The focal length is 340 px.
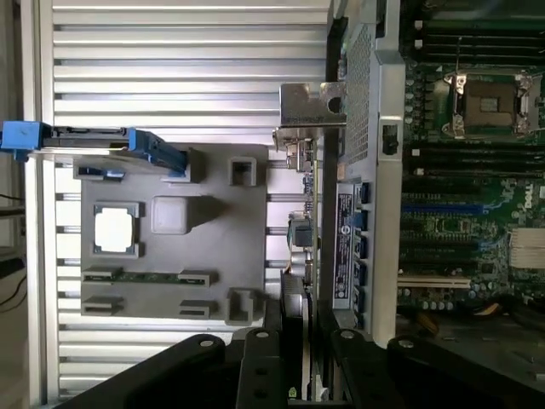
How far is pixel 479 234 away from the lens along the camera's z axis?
1.215 ft

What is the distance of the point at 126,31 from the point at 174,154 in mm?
197

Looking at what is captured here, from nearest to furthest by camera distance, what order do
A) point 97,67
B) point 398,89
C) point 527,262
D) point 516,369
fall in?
point 398,89, point 516,369, point 527,262, point 97,67

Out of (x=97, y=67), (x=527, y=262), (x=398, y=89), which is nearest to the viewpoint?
(x=398, y=89)

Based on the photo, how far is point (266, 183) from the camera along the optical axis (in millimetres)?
395

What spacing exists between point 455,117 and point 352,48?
5.75 inches

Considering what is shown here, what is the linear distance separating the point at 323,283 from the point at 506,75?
305 mm

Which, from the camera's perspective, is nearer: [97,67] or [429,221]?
[429,221]

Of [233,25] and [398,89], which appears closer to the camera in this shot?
[398,89]

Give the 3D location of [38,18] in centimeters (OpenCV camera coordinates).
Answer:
(-28.3, -23.1, 40.3)

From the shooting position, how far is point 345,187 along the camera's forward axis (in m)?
0.376

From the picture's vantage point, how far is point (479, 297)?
1.200 ft

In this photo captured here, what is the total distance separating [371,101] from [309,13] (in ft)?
0.698

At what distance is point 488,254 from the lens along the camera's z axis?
0.371m

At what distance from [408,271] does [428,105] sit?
18.4cm

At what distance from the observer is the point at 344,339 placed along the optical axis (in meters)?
0.107

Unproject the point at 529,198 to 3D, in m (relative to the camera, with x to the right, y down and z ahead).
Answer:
(0.286, -0.011, 0.368)

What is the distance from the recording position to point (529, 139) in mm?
366

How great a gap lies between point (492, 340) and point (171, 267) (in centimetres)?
34.1

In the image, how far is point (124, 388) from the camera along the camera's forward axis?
77 millimetres

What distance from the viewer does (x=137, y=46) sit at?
395 mm

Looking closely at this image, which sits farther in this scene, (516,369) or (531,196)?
(531,196)

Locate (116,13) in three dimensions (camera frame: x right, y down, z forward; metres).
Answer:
(-0.185, -0.232, 0.394)
